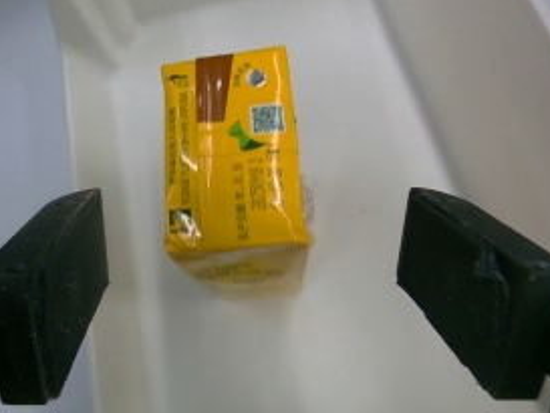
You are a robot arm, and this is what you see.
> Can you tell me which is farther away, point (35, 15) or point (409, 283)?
point (35, 15)
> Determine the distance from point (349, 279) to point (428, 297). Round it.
12 cm
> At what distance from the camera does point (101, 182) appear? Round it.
22 cm
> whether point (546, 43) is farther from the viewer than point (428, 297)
yes
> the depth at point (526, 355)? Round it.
7 cm
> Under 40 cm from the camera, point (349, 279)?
yes
